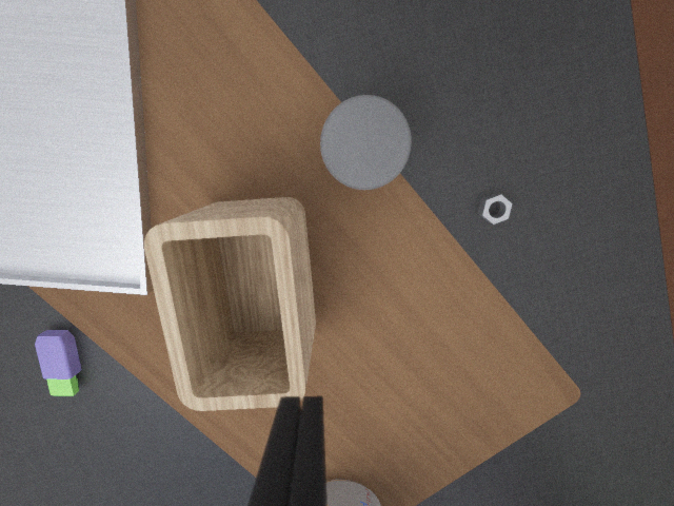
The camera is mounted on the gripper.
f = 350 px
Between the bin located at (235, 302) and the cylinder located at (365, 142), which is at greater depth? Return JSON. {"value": "bin"}
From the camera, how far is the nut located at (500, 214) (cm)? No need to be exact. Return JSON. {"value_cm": 22}
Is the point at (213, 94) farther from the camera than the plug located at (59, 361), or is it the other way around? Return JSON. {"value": "plug located at (59, 361)"}
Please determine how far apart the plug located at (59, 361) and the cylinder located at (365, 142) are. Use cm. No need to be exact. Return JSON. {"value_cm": 25}
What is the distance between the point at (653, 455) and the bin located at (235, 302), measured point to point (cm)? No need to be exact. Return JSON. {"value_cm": 34}
